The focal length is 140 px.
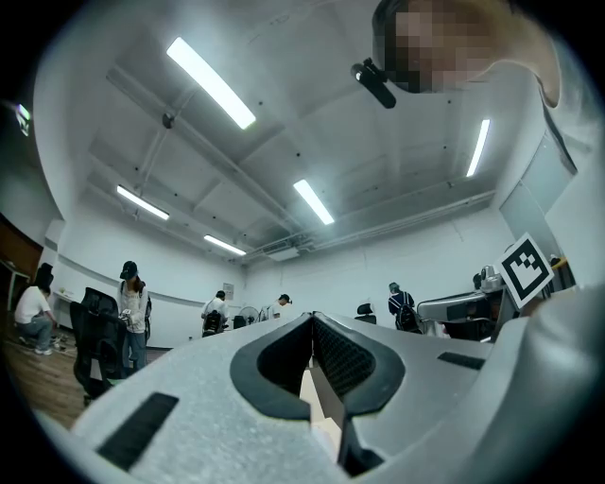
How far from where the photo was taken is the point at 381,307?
2.854 m

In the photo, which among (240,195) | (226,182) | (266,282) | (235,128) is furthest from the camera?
(266,282)

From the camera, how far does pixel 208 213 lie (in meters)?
3.195

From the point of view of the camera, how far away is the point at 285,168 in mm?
2620

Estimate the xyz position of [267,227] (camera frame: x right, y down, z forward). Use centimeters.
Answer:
(-109.3, -41.9, 398.9)

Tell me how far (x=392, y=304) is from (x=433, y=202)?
3.048m

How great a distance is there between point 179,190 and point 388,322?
5496 mm

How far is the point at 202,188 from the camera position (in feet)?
8.469

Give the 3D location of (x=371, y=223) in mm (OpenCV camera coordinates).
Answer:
(1818, -511, 3735)

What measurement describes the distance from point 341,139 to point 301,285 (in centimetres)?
366.3

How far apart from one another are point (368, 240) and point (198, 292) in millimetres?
5071

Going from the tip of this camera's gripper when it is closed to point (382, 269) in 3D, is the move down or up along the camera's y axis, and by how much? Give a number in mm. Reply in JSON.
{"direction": "down", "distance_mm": 617}

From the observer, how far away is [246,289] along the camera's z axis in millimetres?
4897

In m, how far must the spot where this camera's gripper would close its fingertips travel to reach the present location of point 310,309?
3.887

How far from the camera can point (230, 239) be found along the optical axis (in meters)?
3.734

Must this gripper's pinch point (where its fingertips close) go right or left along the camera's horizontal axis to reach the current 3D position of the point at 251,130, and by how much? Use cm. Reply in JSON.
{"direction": "left", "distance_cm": 89.0}

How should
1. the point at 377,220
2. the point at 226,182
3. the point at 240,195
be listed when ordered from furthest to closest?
the point at 377,220 > the point at 240,195 > the point at 226,182

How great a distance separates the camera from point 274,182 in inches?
113.30

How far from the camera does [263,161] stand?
2419 mm

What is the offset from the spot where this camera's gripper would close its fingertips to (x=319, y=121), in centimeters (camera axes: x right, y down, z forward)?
(19.9, -201.4, 180.0)

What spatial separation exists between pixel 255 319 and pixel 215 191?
11.978 ft

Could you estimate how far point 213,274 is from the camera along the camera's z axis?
410.5 cm

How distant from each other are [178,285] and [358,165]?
5428 millimetres

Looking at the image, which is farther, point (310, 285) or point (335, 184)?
point (310, 285)

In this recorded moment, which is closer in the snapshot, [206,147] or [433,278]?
[206,147]

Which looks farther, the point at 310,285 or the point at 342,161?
the point at 310,285

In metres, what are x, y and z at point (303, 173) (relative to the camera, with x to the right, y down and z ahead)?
(-0.048, -1.407, 2.760)
